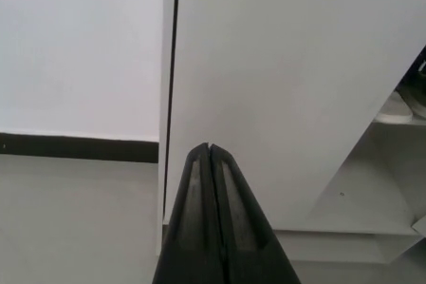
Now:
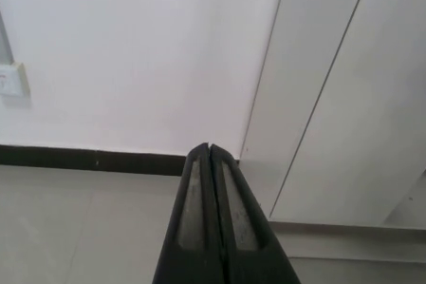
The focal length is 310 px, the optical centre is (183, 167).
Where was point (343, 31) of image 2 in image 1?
out of view
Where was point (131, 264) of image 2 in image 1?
[15, 265]
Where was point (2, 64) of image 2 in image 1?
out of view
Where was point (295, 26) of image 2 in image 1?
out of view
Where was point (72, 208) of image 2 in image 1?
out of view
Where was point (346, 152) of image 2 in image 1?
hidden
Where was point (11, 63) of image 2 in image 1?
out of view
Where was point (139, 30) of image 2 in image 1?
out of view
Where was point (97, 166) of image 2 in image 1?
out of view
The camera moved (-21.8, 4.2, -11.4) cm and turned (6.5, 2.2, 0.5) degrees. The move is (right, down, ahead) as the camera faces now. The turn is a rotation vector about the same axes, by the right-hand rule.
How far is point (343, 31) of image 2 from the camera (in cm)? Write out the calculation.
In image 1: out of view, so can't triangulate
Estimated depth ≈ 35.4 cm
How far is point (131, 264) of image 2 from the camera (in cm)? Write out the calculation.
In image 1: (15, 265)
Lens distortion: small
With the camera's turn undone = (15, 265) rotated by (-6.5, -2.2, -0.5) degrees = (-8, 310)
Shift in x = -8 - 131 = -139 px
Pixels from centre = -8 - 183 = -191 px
Depth = (focal length × move right - pixels from centre × move ahead) / shift = (310 × (-21.8) - (-191) × (-11.4)) / (-139) = (-6758 - 2177.4) / (-139) = -8935.4 / (-139) = 64.3 cm
